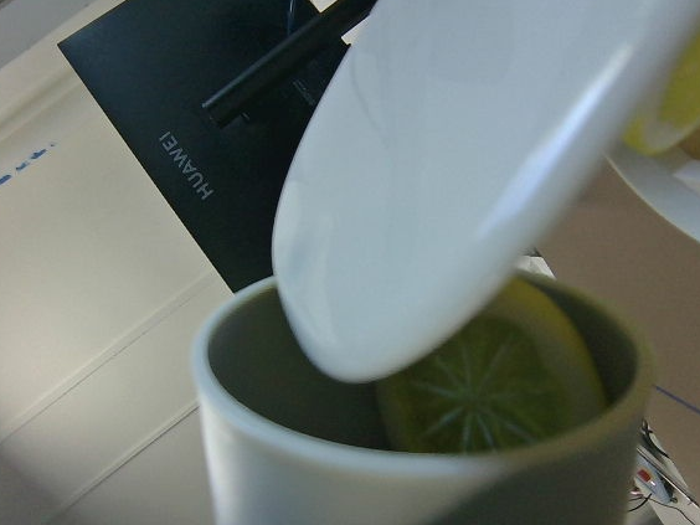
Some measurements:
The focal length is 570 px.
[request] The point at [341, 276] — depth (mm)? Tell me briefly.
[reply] From the lens, the point at [341, 276] is about 136 mm away.
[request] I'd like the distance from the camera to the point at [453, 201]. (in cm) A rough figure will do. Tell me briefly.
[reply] The point at [453, 201] appears at a camera distance of 13 cm.
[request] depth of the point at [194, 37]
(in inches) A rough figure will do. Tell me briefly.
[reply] The z-distance from the camera to the point at [194, 37] is 32 in.
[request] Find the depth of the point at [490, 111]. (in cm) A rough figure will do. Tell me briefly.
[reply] Relative to the camera, the point at [490, 111] sits at a depth of 14 cm.
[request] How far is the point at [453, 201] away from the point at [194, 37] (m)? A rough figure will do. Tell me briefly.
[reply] distance from the point at [453, 201] to the point at [194, 37] is roughly 0.78 m
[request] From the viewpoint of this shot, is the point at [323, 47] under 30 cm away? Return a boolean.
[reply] false
